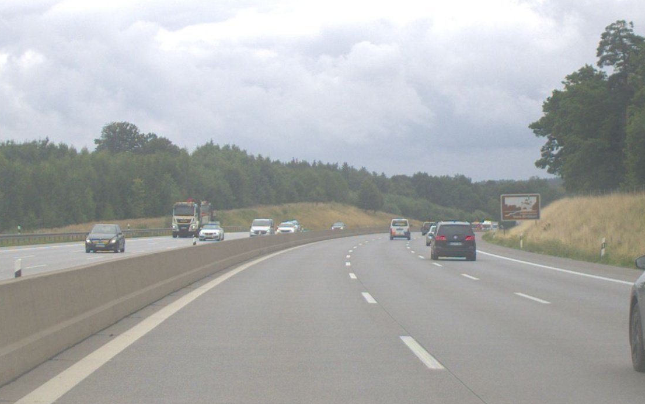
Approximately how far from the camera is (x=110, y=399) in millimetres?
16934

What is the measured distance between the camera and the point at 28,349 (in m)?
19.3

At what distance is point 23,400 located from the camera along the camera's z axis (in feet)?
54.8

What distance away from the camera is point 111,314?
88.7 feet

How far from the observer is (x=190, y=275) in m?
43.6

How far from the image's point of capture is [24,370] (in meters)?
18.6

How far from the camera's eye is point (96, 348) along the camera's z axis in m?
23.4

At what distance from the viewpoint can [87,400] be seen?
16731 millimetres
